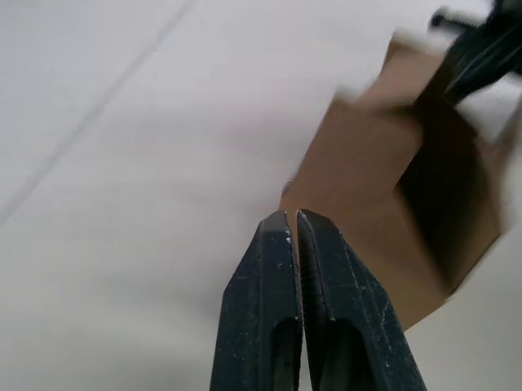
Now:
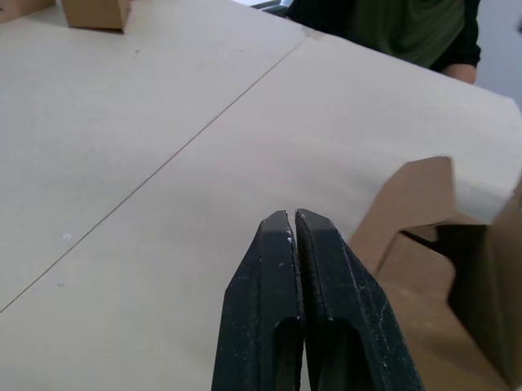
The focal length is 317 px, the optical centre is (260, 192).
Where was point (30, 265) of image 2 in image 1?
out of view
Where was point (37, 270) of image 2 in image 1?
out of view
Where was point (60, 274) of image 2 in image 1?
out of view
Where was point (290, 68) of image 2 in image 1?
out of view
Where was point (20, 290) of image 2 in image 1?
out of view
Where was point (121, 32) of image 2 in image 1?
out of view
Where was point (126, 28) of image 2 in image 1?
out of view
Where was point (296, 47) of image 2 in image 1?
out of view
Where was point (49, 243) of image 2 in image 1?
out of view
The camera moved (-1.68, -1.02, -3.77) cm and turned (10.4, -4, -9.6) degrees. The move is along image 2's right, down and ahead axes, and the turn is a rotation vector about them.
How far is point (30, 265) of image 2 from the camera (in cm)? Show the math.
In image 1: out of view, so can't triangulate
Estimated depth ≈ 20.5 cm
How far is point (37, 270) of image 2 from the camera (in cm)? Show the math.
In image 1: out of view, so can't triangulate
Estimated depth ≈ 20.3 cm
